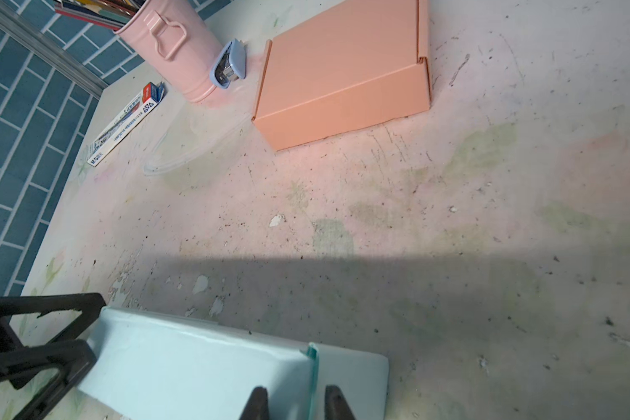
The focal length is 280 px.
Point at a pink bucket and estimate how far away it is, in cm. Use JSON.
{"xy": [166, 33], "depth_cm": 34.8}
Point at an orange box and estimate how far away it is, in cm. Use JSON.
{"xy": [346, 67], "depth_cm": 22.7}
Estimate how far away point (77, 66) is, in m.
0.679
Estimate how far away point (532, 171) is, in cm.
17.6
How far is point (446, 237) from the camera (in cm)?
18.9
